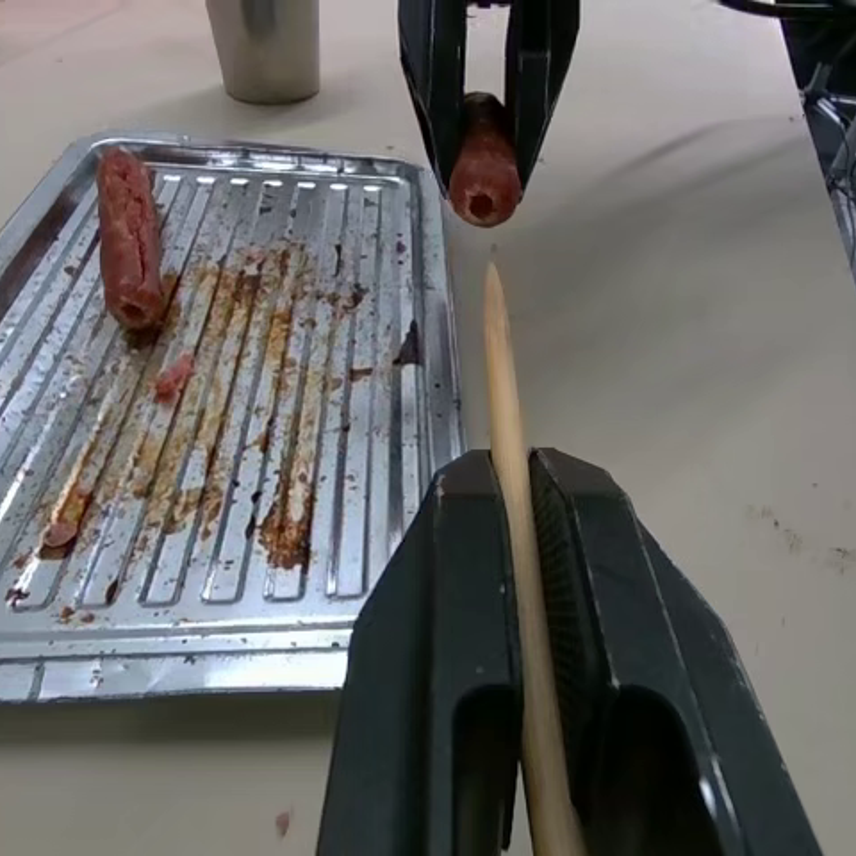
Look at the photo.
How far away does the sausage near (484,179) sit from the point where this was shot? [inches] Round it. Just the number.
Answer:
6
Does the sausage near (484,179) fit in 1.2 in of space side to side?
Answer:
yes
